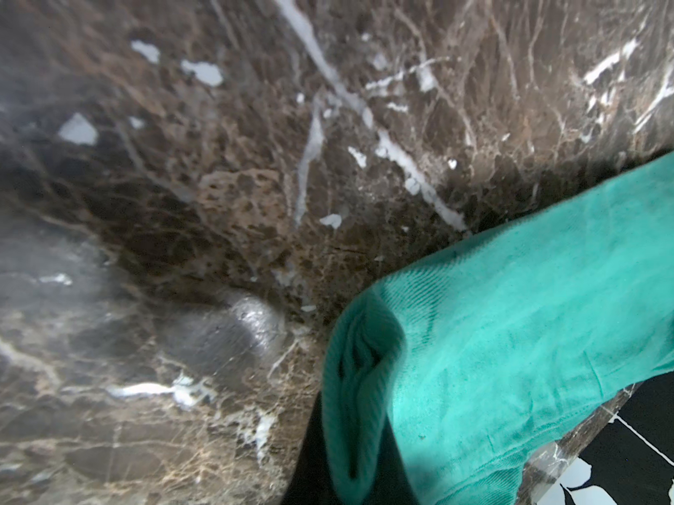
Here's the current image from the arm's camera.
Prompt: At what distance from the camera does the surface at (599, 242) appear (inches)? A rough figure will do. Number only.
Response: 6

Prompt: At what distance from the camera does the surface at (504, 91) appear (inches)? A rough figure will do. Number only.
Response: 4

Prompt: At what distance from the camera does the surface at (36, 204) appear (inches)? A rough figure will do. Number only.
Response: 3

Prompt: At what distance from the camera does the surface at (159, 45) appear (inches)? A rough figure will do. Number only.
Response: 3

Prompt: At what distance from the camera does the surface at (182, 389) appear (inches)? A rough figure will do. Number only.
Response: 4

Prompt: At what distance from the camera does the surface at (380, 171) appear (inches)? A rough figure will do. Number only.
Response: 4

